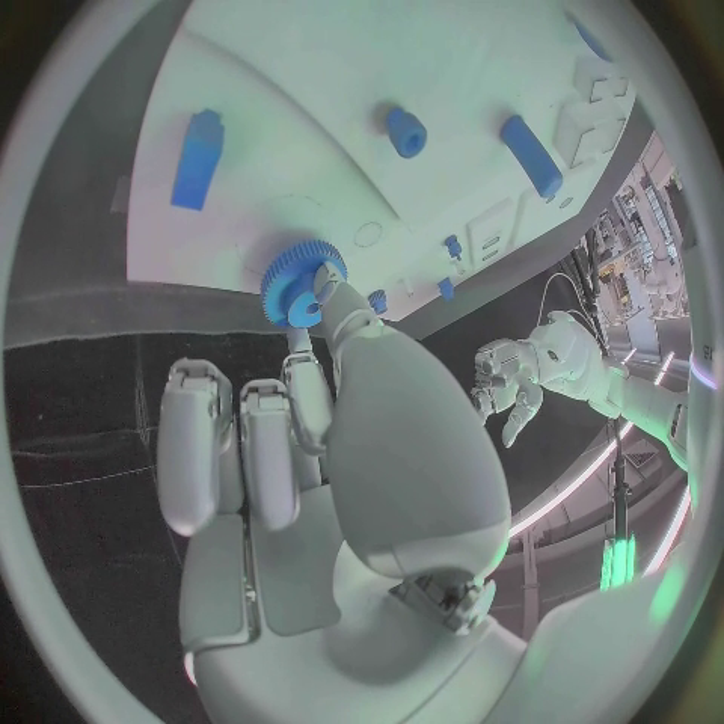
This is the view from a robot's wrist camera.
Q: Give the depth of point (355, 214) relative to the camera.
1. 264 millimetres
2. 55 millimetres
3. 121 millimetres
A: 3.
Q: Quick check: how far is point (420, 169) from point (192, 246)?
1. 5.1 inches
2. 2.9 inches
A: 1.
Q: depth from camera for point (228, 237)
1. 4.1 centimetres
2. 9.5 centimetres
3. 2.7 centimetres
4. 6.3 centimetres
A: 2.
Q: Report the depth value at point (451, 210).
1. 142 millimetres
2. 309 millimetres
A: 1.
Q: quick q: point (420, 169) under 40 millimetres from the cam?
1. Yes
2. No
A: 2.
